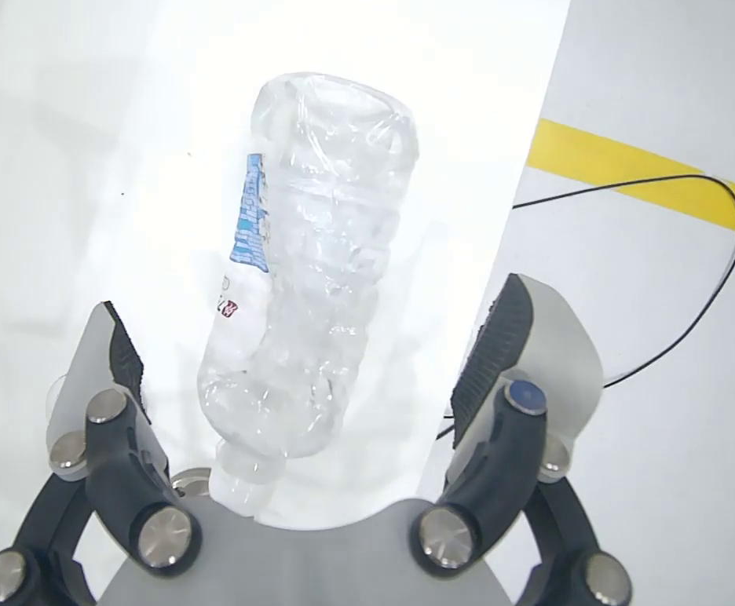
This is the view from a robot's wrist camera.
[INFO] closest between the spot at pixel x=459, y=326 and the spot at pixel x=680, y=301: spot at pixel x=459, y=326
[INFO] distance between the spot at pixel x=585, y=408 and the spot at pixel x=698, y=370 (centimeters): 103
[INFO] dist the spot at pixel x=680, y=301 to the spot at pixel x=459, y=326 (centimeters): 88
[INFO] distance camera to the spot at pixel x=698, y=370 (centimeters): 87
